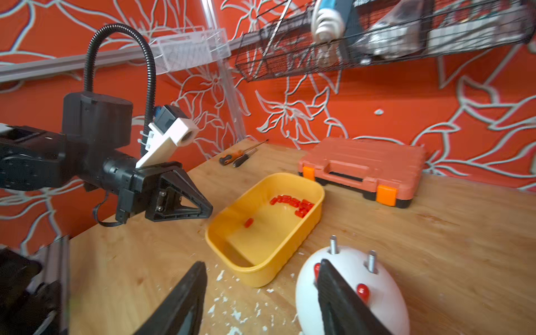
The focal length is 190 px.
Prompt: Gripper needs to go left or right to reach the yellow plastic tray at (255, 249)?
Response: Left

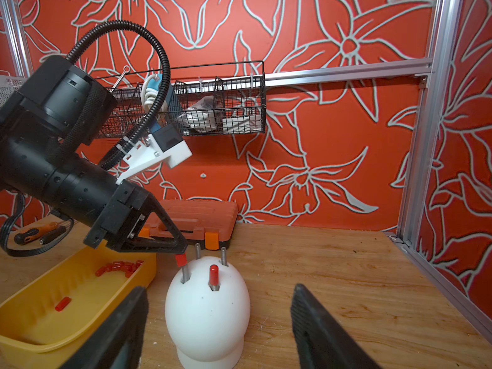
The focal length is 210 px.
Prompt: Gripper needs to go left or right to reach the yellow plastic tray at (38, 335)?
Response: Left

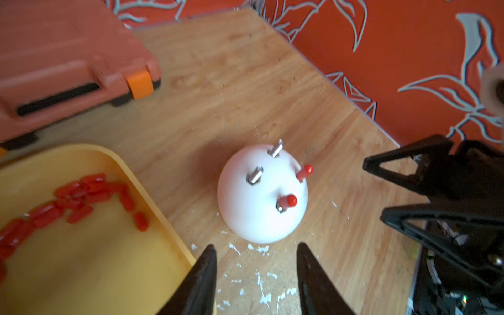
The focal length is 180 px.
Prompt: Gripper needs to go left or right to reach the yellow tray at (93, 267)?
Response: Left

